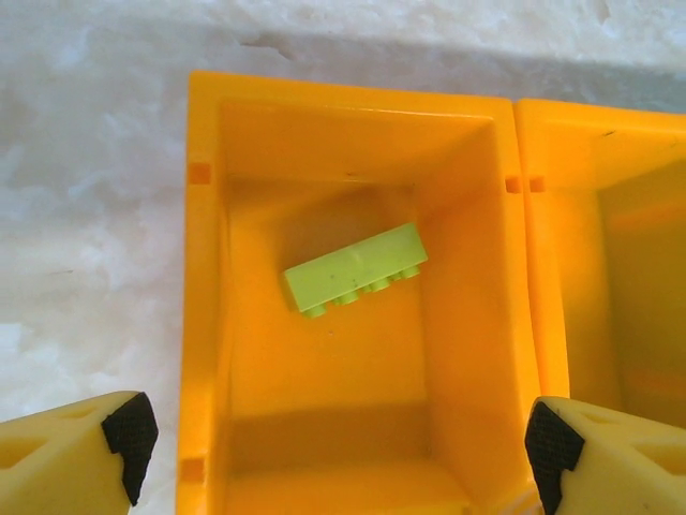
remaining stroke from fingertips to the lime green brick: 0.10 m
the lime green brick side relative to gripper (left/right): Right
